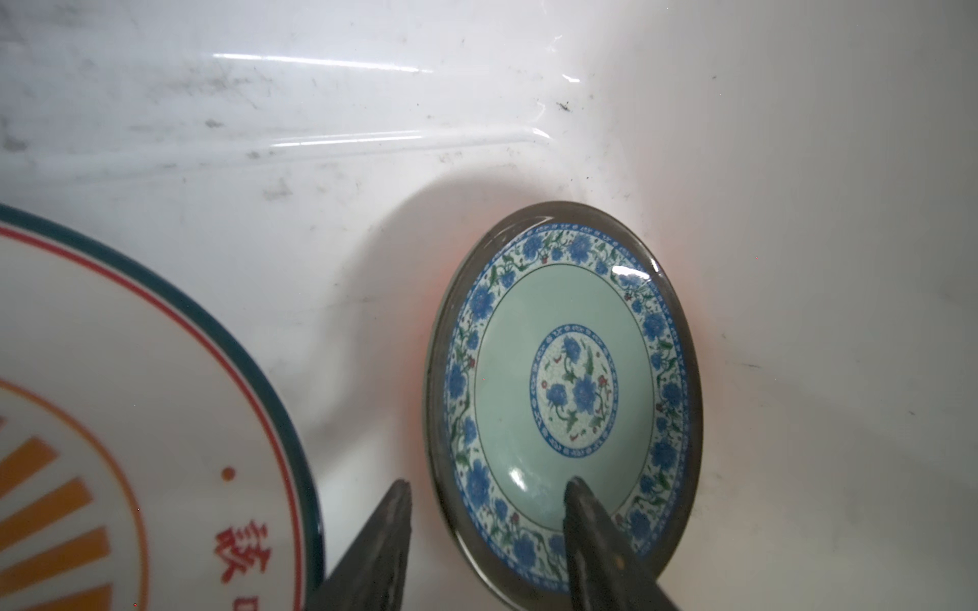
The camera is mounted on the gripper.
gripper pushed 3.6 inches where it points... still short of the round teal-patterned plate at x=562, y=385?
no
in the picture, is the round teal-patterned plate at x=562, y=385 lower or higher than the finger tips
higher
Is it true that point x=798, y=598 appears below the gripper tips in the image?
yes
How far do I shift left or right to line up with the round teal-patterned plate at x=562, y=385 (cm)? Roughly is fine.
3 centimeters right
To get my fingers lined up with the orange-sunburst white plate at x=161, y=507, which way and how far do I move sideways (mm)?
81 millimeters left
